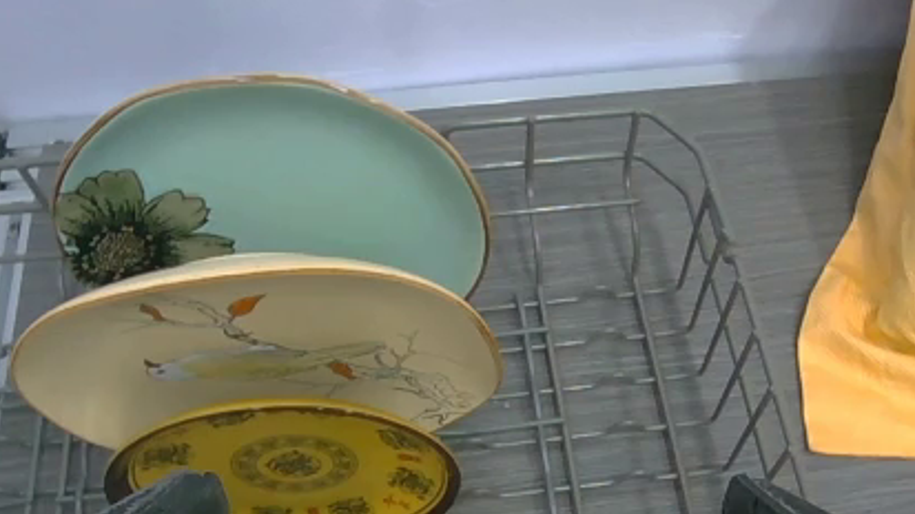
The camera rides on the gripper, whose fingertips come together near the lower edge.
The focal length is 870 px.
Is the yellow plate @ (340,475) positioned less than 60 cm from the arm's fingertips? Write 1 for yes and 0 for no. 1
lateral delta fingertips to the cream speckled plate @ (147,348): 13.8 cm left
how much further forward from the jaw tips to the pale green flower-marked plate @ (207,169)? about 23.5 cm
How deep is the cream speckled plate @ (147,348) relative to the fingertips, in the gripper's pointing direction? about 16.1 cm
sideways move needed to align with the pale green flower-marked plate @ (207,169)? 11.9 cm left
